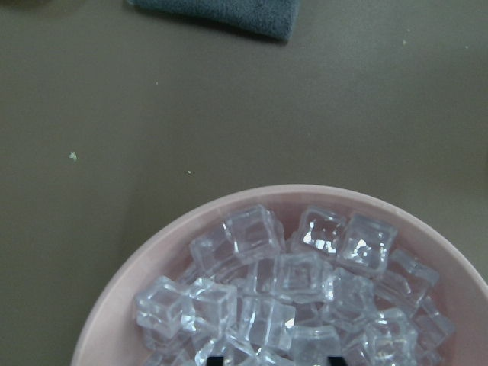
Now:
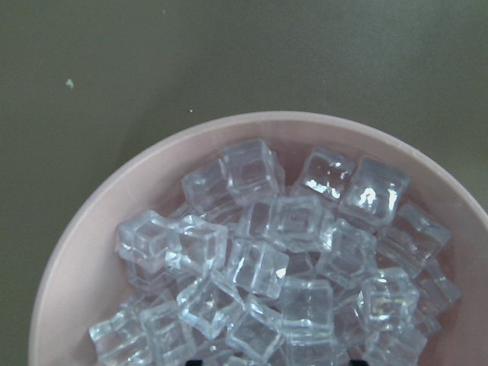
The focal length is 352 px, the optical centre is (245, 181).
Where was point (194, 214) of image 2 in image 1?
[204, 277]
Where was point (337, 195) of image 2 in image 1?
[334, 250]
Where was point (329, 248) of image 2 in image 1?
[331, 299]
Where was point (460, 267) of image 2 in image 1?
[451, 303]
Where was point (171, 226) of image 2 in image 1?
[185, 293]
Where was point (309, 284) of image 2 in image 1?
[317, 332]
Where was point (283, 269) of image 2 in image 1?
[291, 320]
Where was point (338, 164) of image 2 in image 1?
[331, 218]
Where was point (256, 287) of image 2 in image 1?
[269, 342]
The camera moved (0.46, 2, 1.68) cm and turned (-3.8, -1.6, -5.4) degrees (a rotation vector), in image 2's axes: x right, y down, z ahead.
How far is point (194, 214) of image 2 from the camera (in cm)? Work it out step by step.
In image 1: (204, 277)
Lens distortion: small
With the camera's turn undone = (204, 277) rotated by (3.8, 1.6, 5.4) degrees = (207, 248)
Disparity in y = 248 - 214 = 34 px
Pixels from centre = 248 - 181 = 67 px
Depth = (focal length * move down - pixels from centre * move ahead) / disparity = (352 * 2 - 67 * 1.68) / 34 = (704 - 112.56) / 34 = 591.44 / 34 = 17.4 cm
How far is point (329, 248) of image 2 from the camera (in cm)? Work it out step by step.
In image 1: (331, 299)
Lens distortion: small
With the camera's turn undone = (331, 299) rotated by (3.8, 1.6, 5.4) degrees = (329, 282)
Disparity in y = 282 - 248 = 34 px
Pixels from centre = 282 - 181 = 101 px
Depth = (focal length * move down - pixels from centre * move ahead) / disparity = (352 * 2 - 101 * 1.68) / 34 = (704 - 169.68) / 34 = 534.32 / 34 = 15.7 cm
